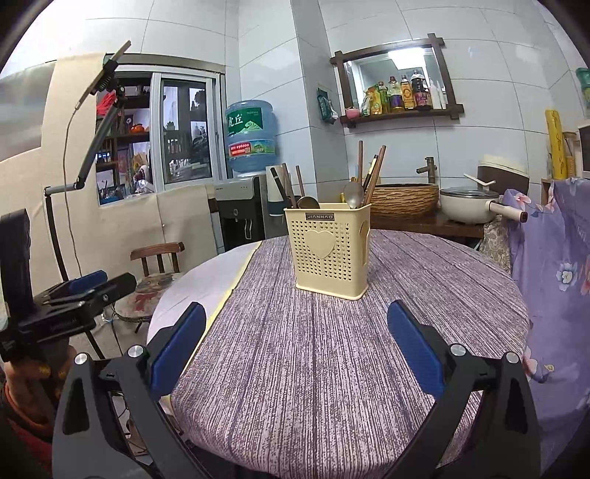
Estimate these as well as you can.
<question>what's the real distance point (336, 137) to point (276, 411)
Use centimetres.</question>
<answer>135.7 centimetres or so.</answer>
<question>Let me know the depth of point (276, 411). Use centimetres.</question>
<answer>Depth: 17.0 centimetres.</answer>
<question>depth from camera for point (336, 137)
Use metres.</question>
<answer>Estimated at 1.256 metres.</answer>
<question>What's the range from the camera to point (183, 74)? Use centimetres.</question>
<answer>I'd say 92.1 centimetres.</answer>
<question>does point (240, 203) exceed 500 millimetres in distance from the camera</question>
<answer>Yep.</answer>
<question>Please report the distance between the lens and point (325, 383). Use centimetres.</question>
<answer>About 20.3 centimetres.</answer>
